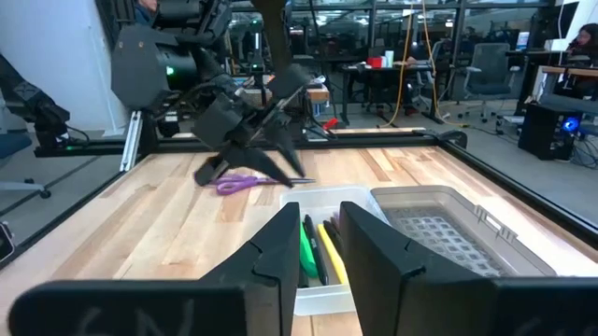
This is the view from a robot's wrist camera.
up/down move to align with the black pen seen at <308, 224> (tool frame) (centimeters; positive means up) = -16
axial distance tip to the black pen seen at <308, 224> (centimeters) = 27
